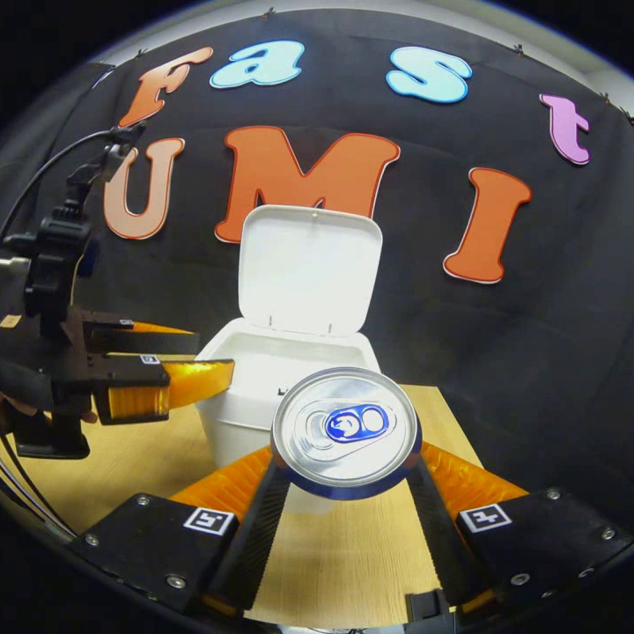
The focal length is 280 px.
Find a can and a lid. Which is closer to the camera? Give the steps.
Can: at (346, 432), depth ≈ 10.8 cm
Lid: at (311, 247), depth ≈ 35.1 cm
Depths: 10.8 < 35.1
Answer: can
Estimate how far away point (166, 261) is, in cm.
48.2
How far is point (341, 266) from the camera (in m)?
0.366
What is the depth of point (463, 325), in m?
0.584
